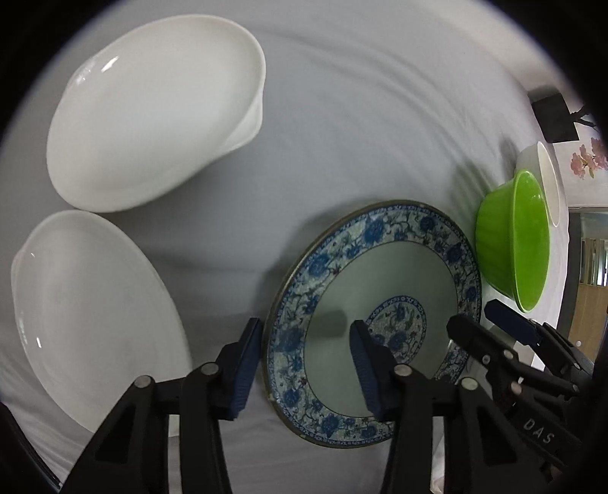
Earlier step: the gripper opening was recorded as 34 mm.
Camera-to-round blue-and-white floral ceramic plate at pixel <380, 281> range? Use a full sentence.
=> The camera sees the round blue-and-white floral ceramic plate at pixel <380, 281> at a depth of 13.6 centimeters.
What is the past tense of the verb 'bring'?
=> The past tense of 'bring' is 'brought'.
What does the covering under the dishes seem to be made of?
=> Fabric
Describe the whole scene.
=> Two white dishes sit on the left of a pale cloth, with a patterned plate near the middle and a green bowl on the right. Dark gripper parts reach in from the bottom of the view. Some pink flowers can be seen at the right edge.
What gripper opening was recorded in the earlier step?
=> The recorded gripper opening was 34 mm.
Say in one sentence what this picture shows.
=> A robot gripper is held over a light cloth-covered surface with several dishes on it.
